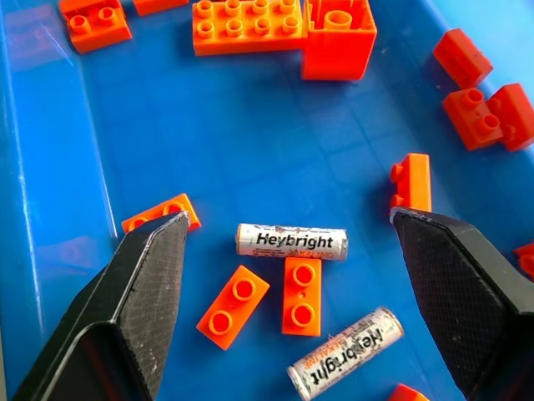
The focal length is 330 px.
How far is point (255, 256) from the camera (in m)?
0.141
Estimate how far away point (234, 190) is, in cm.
16.0
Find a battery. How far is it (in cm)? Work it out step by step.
Position in the image: (371, 334)
Edge pixels: (295, 386), (396, 318)
Apparent span = sqrt((396 - 295)^2 + (386 - 318)^2) = 122 px
True span ≈ 4.6 cm
Distance from the camera = focal length * true span / apparent span = 330 * 4.6 / 122 = 12.4 cm
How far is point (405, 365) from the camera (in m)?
0.132
